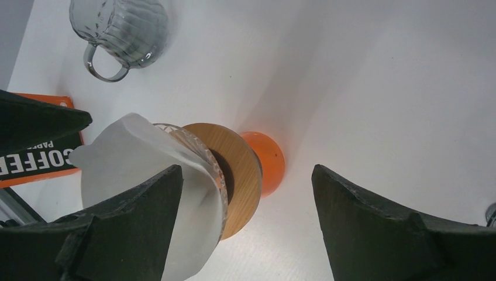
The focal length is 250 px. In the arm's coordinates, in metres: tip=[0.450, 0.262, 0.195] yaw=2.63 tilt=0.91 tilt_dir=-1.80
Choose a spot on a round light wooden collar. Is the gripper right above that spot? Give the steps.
Round light wooden collar: pixel (230, 147)
Spot straight below the gripper: (297, 149)
Offset right in the picture ≈ -0.030 m
Offset up in the picture ≈ 0.009 m
Picture right, in the arm's axes = (cos(yaw), sin(yaw)) = (cos(2.63), sin(2.63)) = (-0.872, 0.490)
Picture up, in the arm's axes = (-sin(yaw), cos(yaw)) = (-0.490, -0.872)
Move = offset right × picture right + offset up × picture up = -0.030 × (-0.872, 0.490) + 0.009 × (-0.490, -0.872) = (0.022, -0.023) m
Goal = tip + move = (0.450, 0.262) + (0.022, -0.023) = (0.472, 0.239) m
Length of the move = √(0.022² + (-0.023)²) = 0.032 m
Lined up (within 0.02 m)? 0.032 ≥ 0.02, so no
